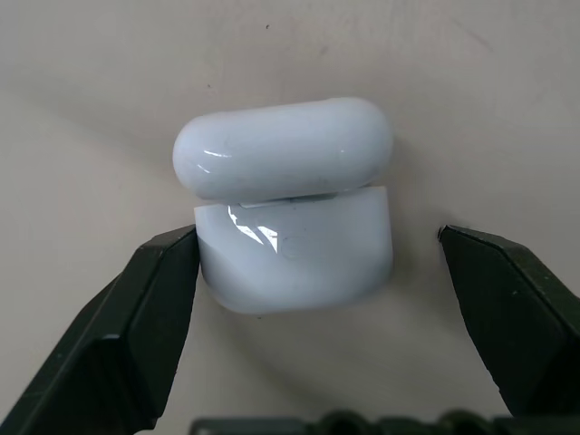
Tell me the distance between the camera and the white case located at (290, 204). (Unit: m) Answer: 0.086
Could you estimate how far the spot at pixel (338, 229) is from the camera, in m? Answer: 0.086
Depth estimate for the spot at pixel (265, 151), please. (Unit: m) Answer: 0.074
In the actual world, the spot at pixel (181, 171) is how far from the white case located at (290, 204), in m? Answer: 0.026
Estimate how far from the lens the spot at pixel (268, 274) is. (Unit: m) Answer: 0.086
